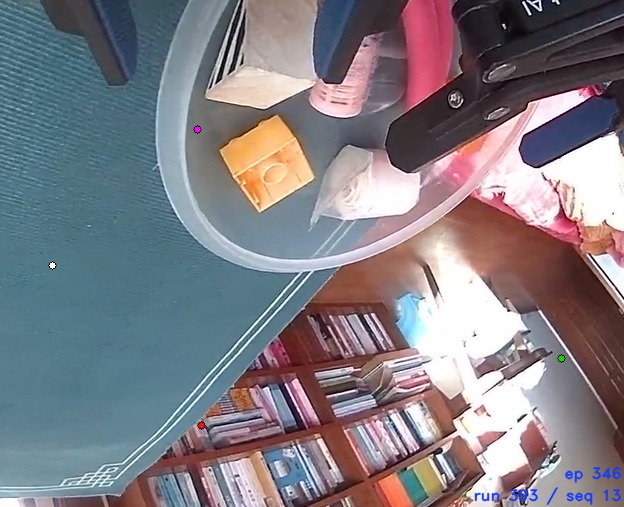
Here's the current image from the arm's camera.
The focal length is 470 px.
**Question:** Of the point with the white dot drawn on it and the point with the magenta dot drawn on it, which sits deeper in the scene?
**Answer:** The point with the white dot drawn on it.

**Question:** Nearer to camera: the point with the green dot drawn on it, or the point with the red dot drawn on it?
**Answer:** The point with the red dot drawn on it.

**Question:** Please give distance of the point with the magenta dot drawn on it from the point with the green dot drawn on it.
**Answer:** 5.24 m.

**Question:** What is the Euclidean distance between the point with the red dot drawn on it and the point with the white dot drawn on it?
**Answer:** 1.26 m.

